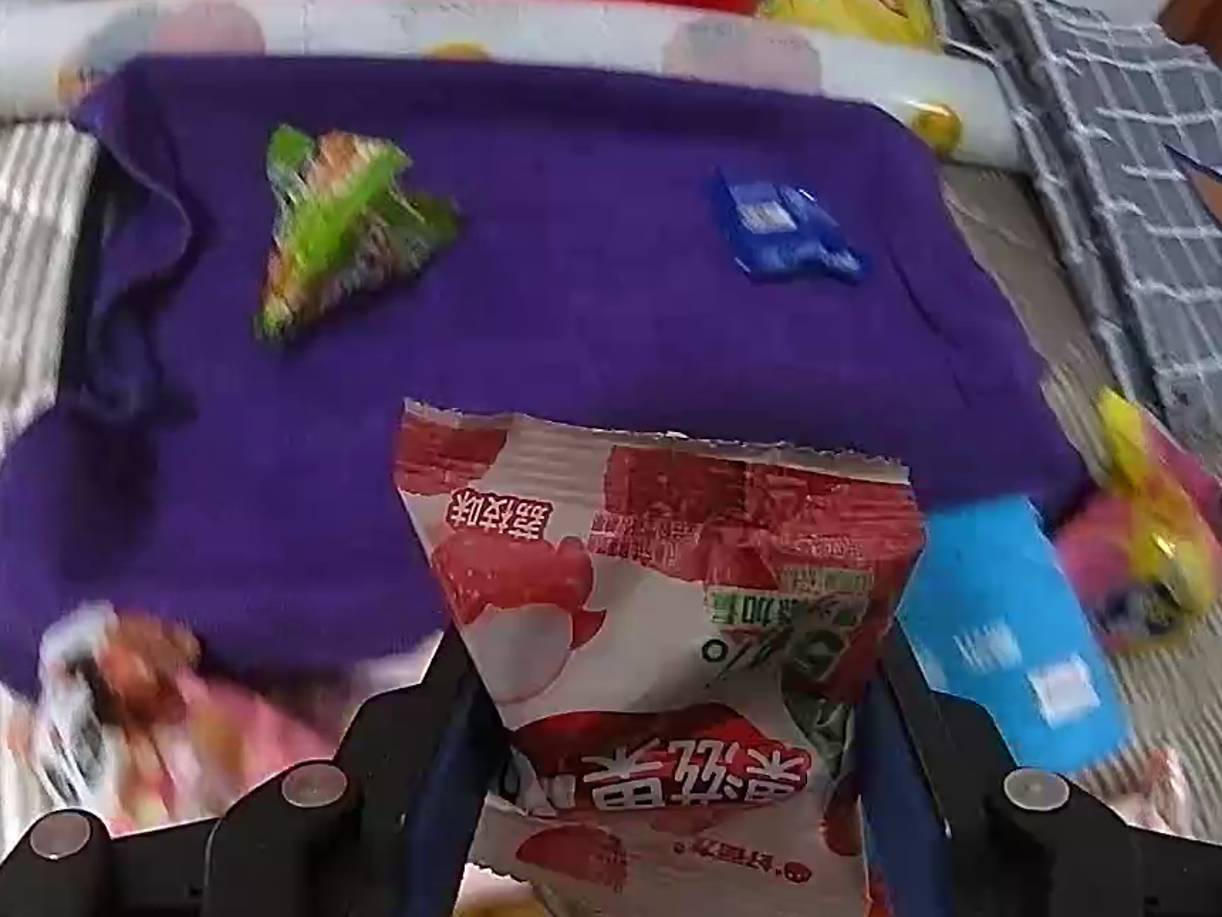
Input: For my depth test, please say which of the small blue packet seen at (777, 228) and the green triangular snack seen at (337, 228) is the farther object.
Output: The small blue packet
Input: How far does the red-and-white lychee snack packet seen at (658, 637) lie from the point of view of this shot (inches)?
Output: 3.5 in
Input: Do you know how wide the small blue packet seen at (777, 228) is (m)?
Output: 0.052 m
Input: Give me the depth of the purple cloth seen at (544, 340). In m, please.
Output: 0.292 m
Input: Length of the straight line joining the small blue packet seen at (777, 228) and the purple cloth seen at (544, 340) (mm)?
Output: 110 mm
